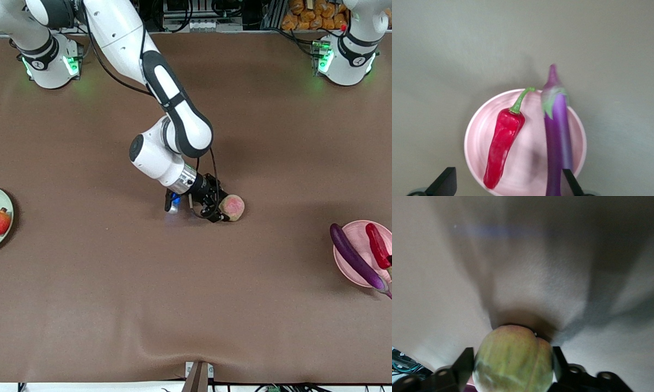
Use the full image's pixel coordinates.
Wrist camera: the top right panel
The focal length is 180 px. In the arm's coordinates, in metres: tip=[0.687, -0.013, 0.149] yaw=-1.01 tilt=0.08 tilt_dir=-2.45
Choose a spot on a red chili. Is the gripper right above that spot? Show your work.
Red chili: at (502, 145)
Going straight down, the gripper lands at: (512, 141)
Offset right in the image ≈ -0.015 m
Offset up in the image ≈ -0.006 m
Image right, in the arm's axes = (cos(yaw), sin(yaw)) = (cos(-1.01), sin(-1.01)) = (0.532, -0.847)
Image up, in the arm's axes = (-sin(yaw), cos(yaw)) = (0.847, 0.532)
Move = offset right × image right + offset up × image up = -0.015 × (0.532, -0.847) + (-0.006) × (0.847, 0.532) = (-0.013, 0.010) m
New position = tip + move = (0.687, -0.013) + (-0.013, 0.010) = (0.674, -0.003) m
Distance to move = √((-0.013)² + 0.010²) = 0.016 m
Lined up (within 0.02 m)? 0.016 < 0.02, so yes
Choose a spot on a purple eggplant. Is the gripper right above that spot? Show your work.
Purple eggplant: at (558, 141)
Going straight down, the gripper lands at: (512, 141)
Offset right in the image ≈ 0.065 m
Offset up in the image ≈ 0.003 m
Image right, in the arm's axes = (cos(yaw), sin(yaw)) = (cos(-1.01), sin(-1.01)) = (0.532, -0.847)
Image up, in the arm's axes = (-sin(yaw), cos(yaw)) = (0.847, 0.532)
Move = offset right × image right + offset up × image up = 0.065 × (0.532, -0.847) + 0.003 × (0.847, 0.532) = (0.037, -0.053) m
New position = tip + move = (0.687, -0.013) + (0.037, -0.053) = (0.724, -0.066) m
Distance to move = √(0.037² + (-0.053)²) = 0.065 m
Lined up (within 0.02 m)? 0.065 ≥ 0.02, so no
